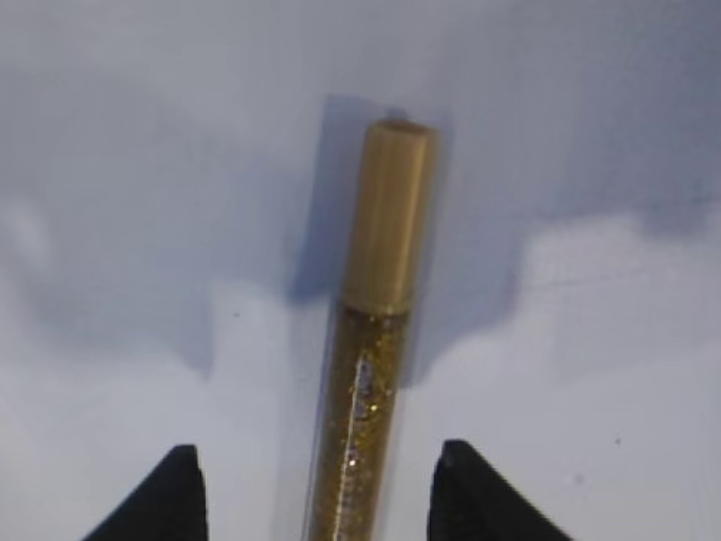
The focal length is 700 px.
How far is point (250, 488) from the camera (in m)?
0.17
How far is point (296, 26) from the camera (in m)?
0.12
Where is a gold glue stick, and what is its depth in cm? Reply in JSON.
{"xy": [399, 149], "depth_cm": 11.7}
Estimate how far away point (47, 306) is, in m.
0.15
